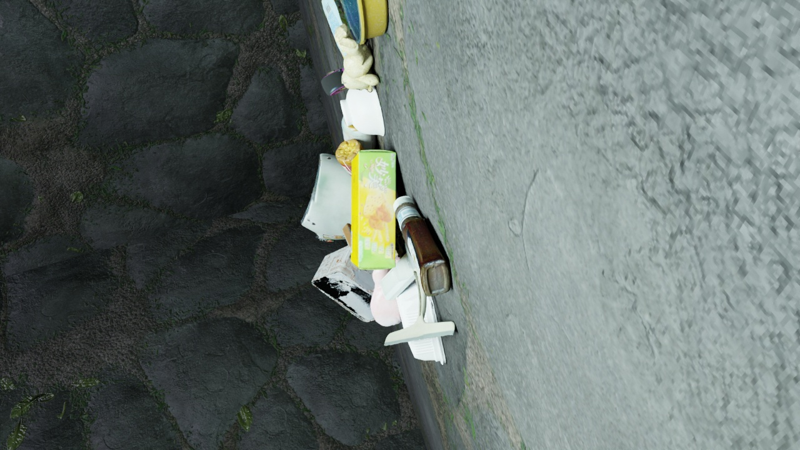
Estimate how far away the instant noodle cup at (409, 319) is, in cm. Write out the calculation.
Edge pixels: (412, 284), (429, 361)
Physical size parallel to the image plane ≈ 15.8 cm
Apparent size = √((429 - 412)² + (361 - 284)²) = 79 px
Focal length ≈ 570 px
Depth = focal length · physical size / apparent size = 570 · 15.8 / 79 = 114.0 cm
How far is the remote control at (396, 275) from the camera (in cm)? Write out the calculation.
Edge pixels: (382, 292), (412, 266)
Physical size parallel to the image plane ≈ 7.6 cm
Apparent size = √((412 - 382)² + (292 - 266)²) = 40 px
Depth = focal length · physical size / apparent size = 570 · 7.6 / 40 = 108.3 cm
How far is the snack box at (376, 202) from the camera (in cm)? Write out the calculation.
Edge pixels: (374, 150), (372, 270)
Physical size parallel to the image plane ≈ 22.4 cm
Apparent size = √((374 - 372)² + (270 - 150)²) = 120 px
Depth = focal length · physical size / apparent size = 570 · 22.4 / 120 = 106.4 cm
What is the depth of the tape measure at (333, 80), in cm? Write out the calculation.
Edge pixels: (320, 81), (342, 73)
Physical size parallel to the image plane ≈ 4.6 cm
Apparent size = √((342 - 320)² + (81 - 73)²) = 23 px
Depth = focal length · physical size / apparent size = 570 · 4.6 / 23 = 114.0 cm
